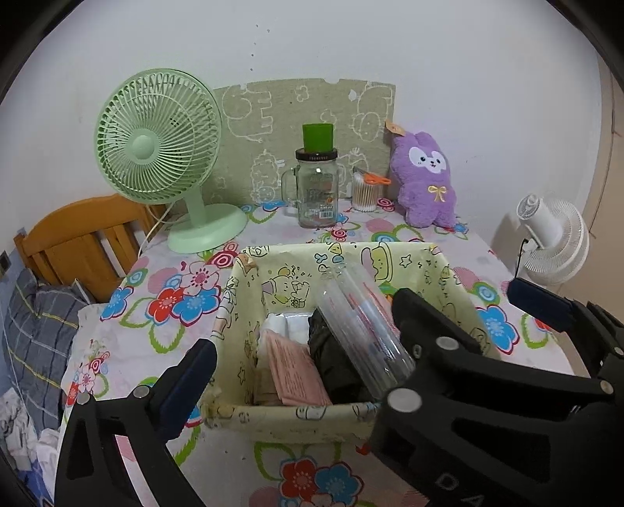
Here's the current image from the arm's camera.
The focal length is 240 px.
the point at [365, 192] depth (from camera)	0.464 meters.
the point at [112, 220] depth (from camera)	0.469 meters.
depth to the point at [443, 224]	0.436 meters.
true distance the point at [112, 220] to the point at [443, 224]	0.819 meters.
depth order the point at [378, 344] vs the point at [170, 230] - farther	The point at [170, 230].
